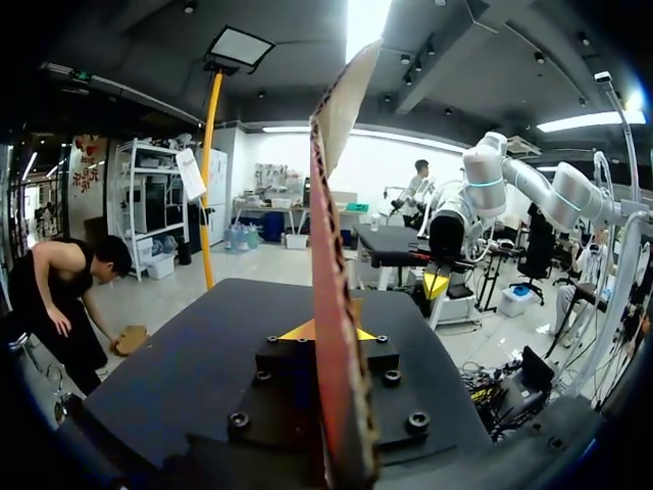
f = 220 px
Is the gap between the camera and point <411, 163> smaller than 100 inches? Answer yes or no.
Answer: No.
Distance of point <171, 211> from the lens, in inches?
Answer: The camera is 113.0 inches from point <171, 211>.
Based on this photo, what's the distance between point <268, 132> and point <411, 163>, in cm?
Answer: About 352.8 centimetres.
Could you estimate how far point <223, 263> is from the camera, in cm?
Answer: Estimated at 302.4 centimetres.
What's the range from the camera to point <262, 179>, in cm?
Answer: It's 484.8 centimetres away.
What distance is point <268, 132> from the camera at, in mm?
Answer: It's 4706 millimetres away.
